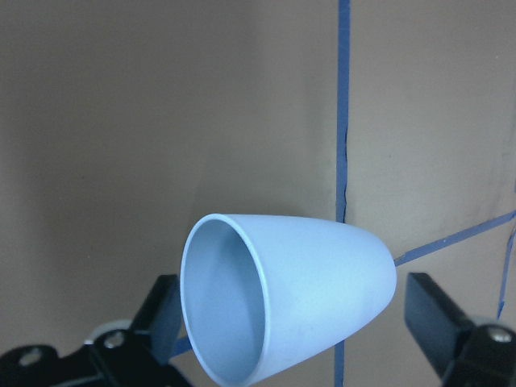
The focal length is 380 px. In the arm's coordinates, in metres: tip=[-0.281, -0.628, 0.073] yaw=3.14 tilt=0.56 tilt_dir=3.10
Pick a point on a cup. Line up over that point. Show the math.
Cup: pixel (278, 288)
Spot straight below the gripper: (291, 283)
Offset right in the image ≈ -0.008 m
Offset up in the image ≈ 0.001 m
Image right, in the arm's axes = (cos(yaw), sin(yaw)) = (cos(3.14), sin(3.14)) = (-1.000, 0.002)
Image up, in the arm's axes = (-sin(yaw), cos(yaw)) = (-0.002, -1.000)
Move = offset right · image right + offset up · image up = -0.008 · (-1.000, 0.002) + 0.001 · (-0.002, -1.000) = (0.008, -0.001) m
New position = tip + move = (-0.281, -0.628) + (0.008, -0.001) = (-0.273, -0.629) m
Length of the move = √(0.008² + (-0.001)²) = 0.008 m
Already lined up (within 0.02 m)? 0.008 < 0.02, so yes
